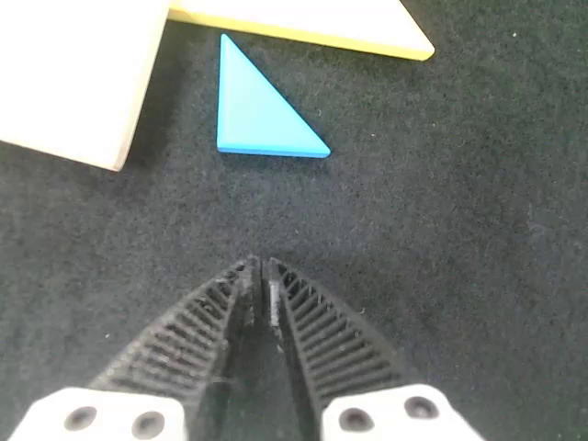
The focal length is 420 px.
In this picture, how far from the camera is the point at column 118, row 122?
I'd estimate 13.1 centimeters.
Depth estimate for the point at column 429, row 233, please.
I'd estimate 15.5 centimeters.
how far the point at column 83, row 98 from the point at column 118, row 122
My estimate is 1.3 centimeters.
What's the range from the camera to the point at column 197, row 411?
Approximately 7.9 centimeters.
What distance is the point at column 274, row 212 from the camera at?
Roughly 14.5 centimeters from the viewpoint.
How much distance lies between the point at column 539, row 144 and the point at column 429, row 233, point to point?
It's about 6.8 centimeters.
